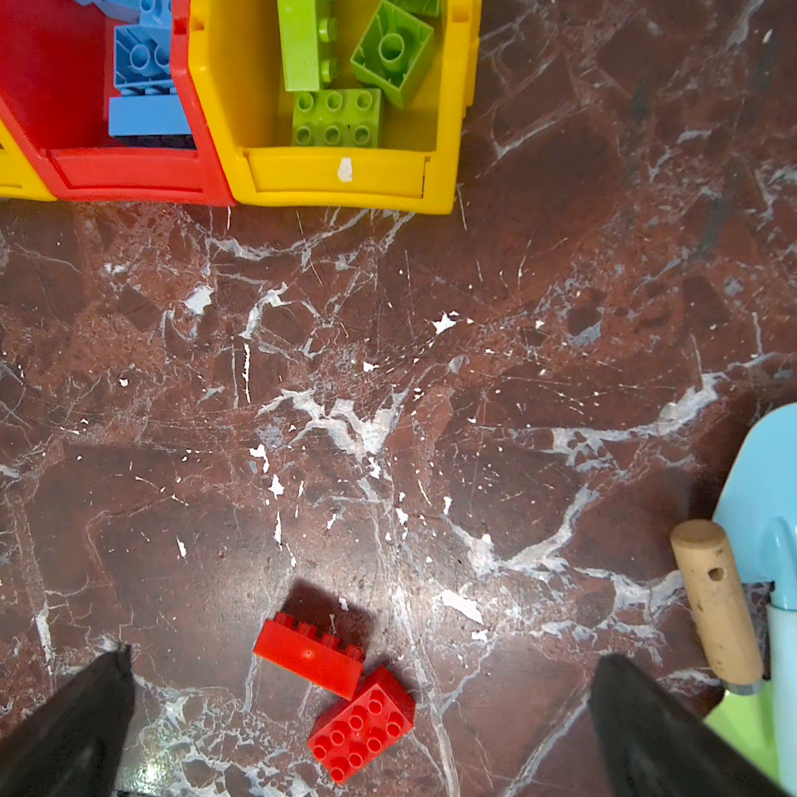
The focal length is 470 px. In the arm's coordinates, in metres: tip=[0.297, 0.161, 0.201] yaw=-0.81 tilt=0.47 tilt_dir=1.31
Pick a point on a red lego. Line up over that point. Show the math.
Red lego: at (360, 726)
Spot straight below the gripper: (431, 473)
Gap right in the picture ~ -0.038 m
Gap up in the picture ~ -0.142 m
Picture right, in the arm's axes = (cos(yaw), sin(yaw)) = (cos(-0.81), sin(-0.81)) = (0.689, -0.724)
Picture up, in the arm's axes = (-sin(yaw), cos(yaw)) = (0.724, 0.689)
Move = gap right * picture right + gap up * picture up = -0.038 * (0.689, -0.724) + (-0.142) * (0.724, 0.689) = (-0.129, -0.070) m
Target = tip + move = (0.297, 0.161) + (-0.129, -0.070) = (0.168, 0.091) m
Length of the move = sqrt((-0.129)**2 + (-0.070)**2) = 0.147 m
Already lined up (within 0.02 m)? 0.147 >= 0.02, so no
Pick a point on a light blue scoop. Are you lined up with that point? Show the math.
Light blue scoop: at (795, 513)
Spot straight below the gripper: (431, 473)
Gap right in the picture ~ 0.179 m
Gap up in the picture ~ -0.008 m
Picture right, in the arm's axes = (cos(yaw), sin(yaw)) = (cos(-0.81), sin(-0.81)) = (0.689, -0.724)
Picture up, in the arm's axes = (-sin(yaw), cos(yaw)) = (0.724, 0.689)
Move = gap right * picture right + gap up * picture up = 0.179 * (0.689, -0.724) + (-0.008) * (0.724, 0.689) = (0.118, -0.135) m
Target = tip + move = (0.297, 0.161) + (0.118, -0.135) = (0.415, 0.026) m
Length of the move = sqrt(0.118**2 + (-0.135)**2) = 0.179 m
Lined up (within 0.02 m)? 0.179 >= 0.02, so no
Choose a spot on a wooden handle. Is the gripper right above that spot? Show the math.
Wooden handle: at (702, 550)
Spot straight below the gripper: (431, 473)
Gap right in the picture ~ 0.129 m
Gap up in the picture ~ -0.020 m
Picture right, in the arm's axes = (cos(yaw), sin(yaw)) = (cos(-0.81), sin(-0.81)) = (0.689, -0.724)
Picture up, in the arm's axes = (-sin(yaw), cos(yaw)) = (0.724, 0.689)
Move = gap right * picture right + gap up * picture up = 0.129 * (0.689, -0.724) + (-0.020) * (0.724, 0.689) = (0.074, -0.107) m
Target = tip + move = (0.297, 0.161) + (0.074, -0.107) = (0.371, 0.054) m
Length of the move = sqrt(0.074**2 + (-0.107)**2) = 0.130 m
Lined up (within 0.02 m)? 0.130 >= 0.02, so no
